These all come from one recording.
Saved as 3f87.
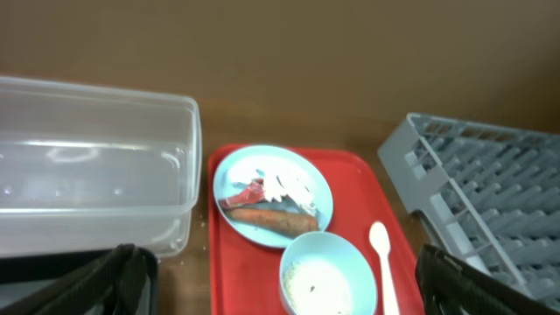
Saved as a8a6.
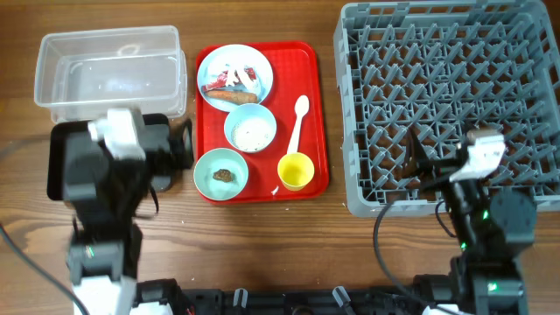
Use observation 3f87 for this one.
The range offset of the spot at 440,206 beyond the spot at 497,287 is 0.39 m.
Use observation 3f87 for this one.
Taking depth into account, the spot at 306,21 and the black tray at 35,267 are 0.50 m apart.
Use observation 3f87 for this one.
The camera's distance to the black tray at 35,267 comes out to 0.28 m.
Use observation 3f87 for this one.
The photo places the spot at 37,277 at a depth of 0.29 m.
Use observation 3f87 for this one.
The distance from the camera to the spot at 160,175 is 0.41 m.
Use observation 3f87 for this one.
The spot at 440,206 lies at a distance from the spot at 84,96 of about 0.54 m.
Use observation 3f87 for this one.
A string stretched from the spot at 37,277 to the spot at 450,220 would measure 0.53 m.
